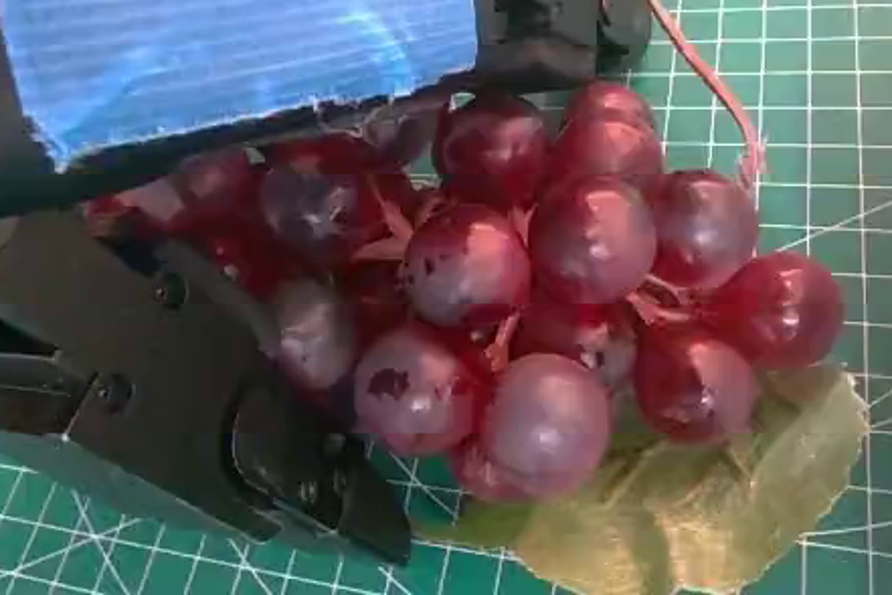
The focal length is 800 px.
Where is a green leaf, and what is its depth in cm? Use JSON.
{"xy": [668, 517], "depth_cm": 11.8}
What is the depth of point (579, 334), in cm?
10.8
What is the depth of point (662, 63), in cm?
18.4
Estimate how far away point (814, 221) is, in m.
0.155
